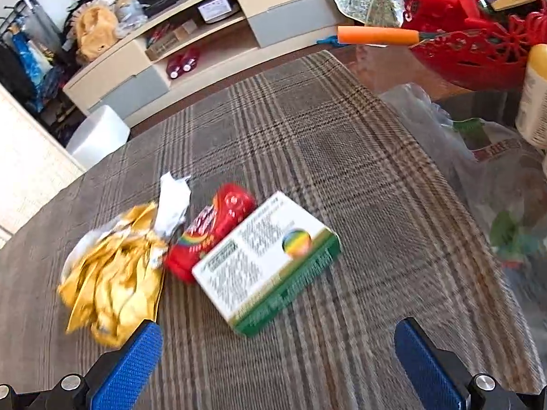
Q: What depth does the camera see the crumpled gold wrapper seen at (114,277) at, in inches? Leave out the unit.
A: 8.3
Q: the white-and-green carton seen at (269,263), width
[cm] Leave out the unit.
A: 9.5
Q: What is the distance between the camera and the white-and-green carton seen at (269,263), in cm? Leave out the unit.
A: 20.0
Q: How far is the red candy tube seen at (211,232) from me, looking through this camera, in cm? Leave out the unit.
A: 23.5
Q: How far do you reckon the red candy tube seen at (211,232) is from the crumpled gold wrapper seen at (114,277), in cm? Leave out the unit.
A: 9.0
